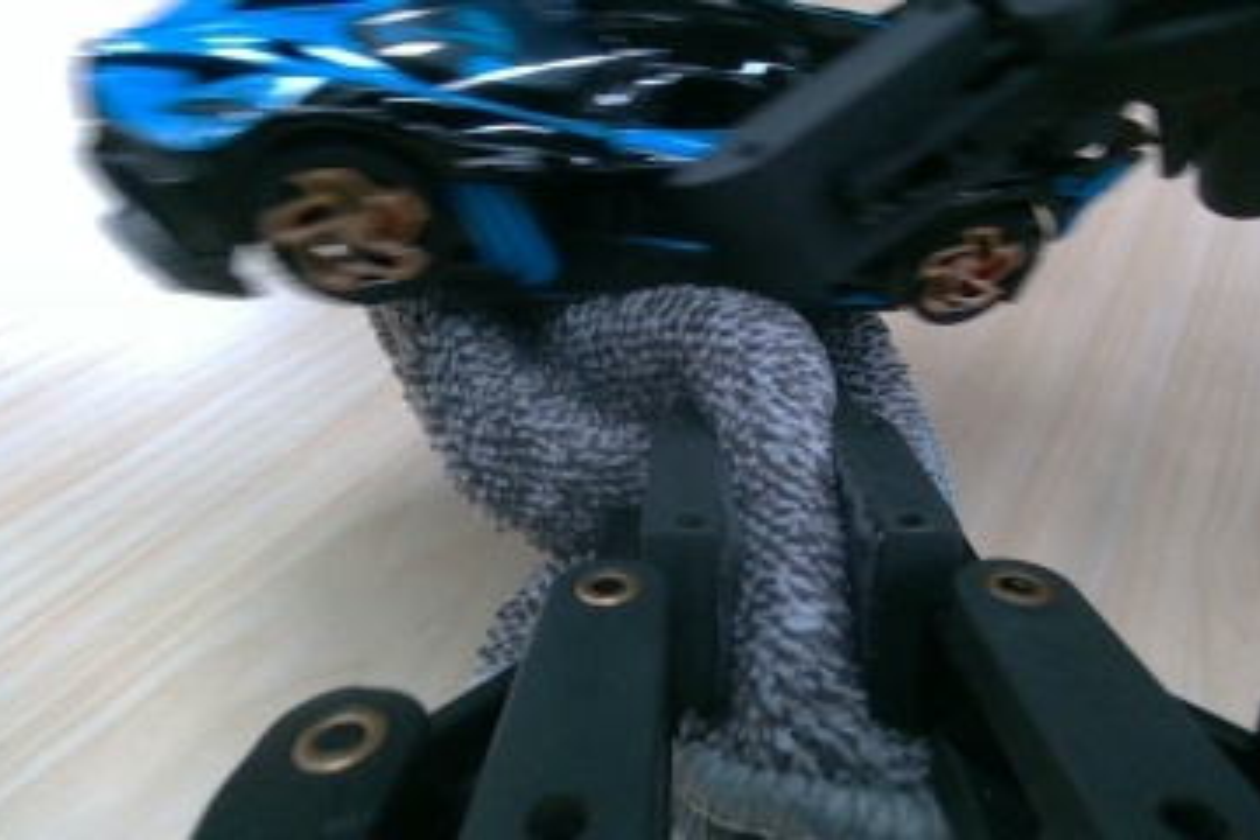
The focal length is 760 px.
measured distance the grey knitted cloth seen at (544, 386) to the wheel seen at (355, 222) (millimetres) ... 32
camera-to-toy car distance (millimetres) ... 85
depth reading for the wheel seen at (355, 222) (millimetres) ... 88
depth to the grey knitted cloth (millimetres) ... 106
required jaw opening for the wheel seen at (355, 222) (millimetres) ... 20
